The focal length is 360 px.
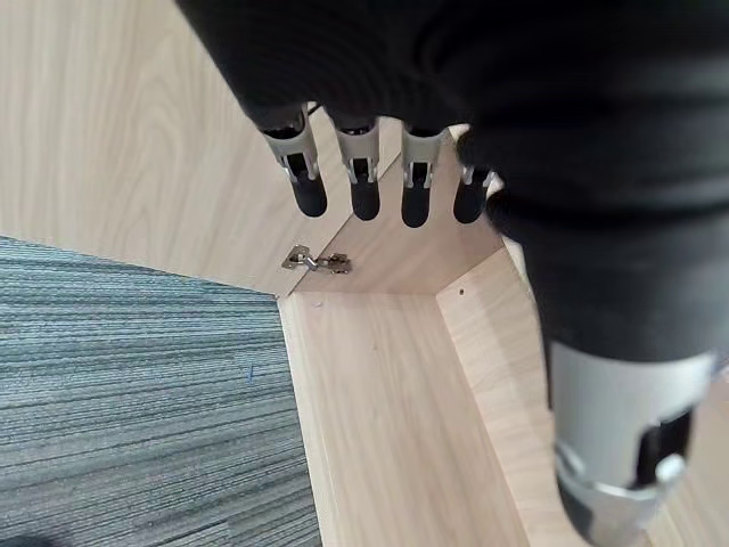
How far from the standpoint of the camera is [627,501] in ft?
0.24

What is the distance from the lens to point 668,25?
38 mm

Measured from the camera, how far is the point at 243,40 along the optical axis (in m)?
0.07

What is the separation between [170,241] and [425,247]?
12.01 inches

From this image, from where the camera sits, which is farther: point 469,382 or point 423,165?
point 469,382

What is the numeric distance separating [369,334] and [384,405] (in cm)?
10.7

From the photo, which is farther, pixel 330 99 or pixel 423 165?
pixel 423 165

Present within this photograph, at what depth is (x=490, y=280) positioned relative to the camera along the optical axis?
58.9 centimetres

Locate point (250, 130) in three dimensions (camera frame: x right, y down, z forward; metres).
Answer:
(-0.087, -0.117, 0.255)

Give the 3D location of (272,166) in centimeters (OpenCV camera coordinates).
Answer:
(-8.0, -10.3, 28.8)

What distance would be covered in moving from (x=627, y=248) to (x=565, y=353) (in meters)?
0.02

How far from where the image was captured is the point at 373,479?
0.47 m

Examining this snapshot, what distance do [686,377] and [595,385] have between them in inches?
0.52

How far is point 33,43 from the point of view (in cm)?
18.7

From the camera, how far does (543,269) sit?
62mm

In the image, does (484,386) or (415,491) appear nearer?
(415,491)

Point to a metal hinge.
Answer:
(318, 261)

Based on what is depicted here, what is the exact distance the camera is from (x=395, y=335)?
576 millimetres
